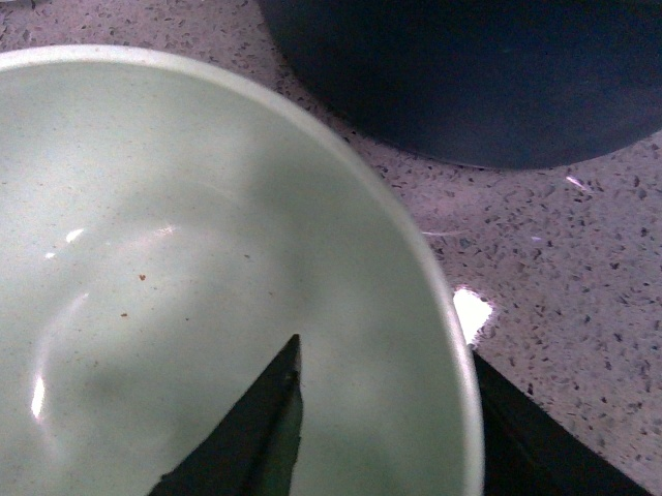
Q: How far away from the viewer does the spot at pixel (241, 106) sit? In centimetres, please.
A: 8.0 cm
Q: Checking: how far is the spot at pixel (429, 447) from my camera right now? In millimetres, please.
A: 73 mm
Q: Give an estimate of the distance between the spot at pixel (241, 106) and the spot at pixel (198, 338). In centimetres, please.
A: 6.9 cm
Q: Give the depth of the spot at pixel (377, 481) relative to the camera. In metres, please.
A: 0.089 m
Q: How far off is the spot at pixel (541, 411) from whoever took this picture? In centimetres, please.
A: 7.2 cm
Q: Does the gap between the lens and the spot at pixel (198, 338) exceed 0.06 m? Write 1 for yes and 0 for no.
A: 1
